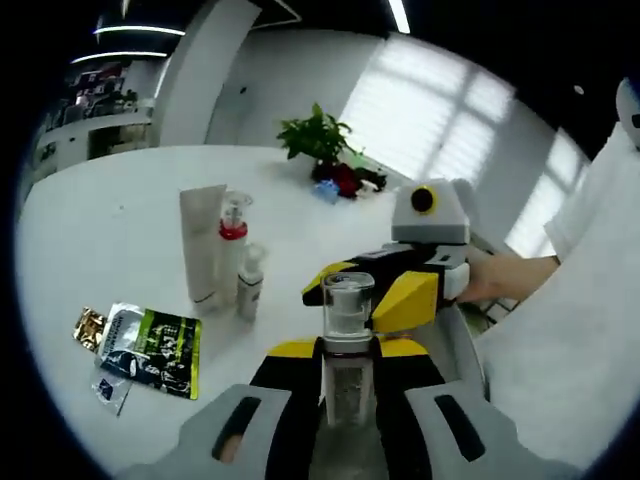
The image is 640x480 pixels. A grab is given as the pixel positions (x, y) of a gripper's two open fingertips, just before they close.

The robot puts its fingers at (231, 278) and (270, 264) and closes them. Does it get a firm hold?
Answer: Yes

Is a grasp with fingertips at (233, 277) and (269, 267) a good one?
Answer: Yes

